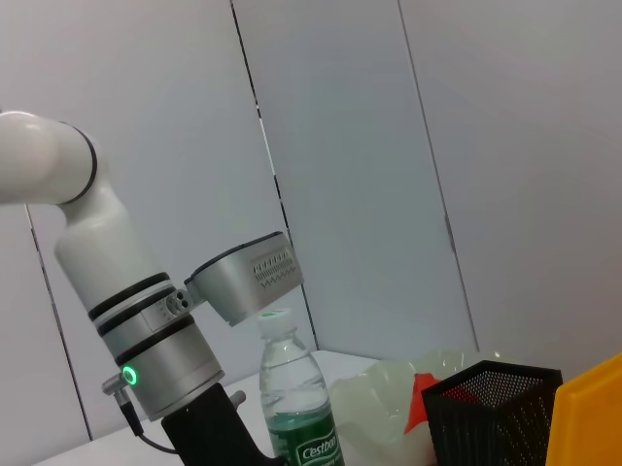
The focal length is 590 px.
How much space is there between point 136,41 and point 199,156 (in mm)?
206

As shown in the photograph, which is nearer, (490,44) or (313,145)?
(490,44)

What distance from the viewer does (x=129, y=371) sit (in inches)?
15.85

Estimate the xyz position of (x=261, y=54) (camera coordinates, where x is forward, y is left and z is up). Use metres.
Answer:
(1.001, 0.094, 0.304)

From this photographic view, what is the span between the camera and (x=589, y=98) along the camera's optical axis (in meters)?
0.541

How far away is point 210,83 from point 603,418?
0.828 meters

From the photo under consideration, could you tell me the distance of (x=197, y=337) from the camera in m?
0.421

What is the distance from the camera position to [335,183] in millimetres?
909

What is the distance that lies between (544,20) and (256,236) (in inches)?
23.98

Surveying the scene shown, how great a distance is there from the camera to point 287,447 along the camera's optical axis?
1.646ft

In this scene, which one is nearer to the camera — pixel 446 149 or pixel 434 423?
pixel 434 423

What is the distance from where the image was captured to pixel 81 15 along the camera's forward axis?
0.914m

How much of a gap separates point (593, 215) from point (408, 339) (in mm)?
354

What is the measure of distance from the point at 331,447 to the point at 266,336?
0.110 meters

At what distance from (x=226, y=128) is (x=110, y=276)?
0.654m

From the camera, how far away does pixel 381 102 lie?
2.552 ft

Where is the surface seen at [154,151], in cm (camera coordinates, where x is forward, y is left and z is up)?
(95.3, 26.4, 13.3)

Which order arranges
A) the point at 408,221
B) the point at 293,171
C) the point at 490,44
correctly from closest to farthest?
1. the point at 490,44
2. the point at 408,221
3. the point at 293,171

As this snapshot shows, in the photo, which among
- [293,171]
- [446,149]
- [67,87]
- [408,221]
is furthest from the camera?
[293,171]

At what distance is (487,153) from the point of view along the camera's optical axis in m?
0.653

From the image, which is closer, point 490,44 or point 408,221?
point 490,44

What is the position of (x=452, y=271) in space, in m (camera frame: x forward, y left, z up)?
(0.741, -0.170, -0.047)

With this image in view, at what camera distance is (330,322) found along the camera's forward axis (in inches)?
40.30
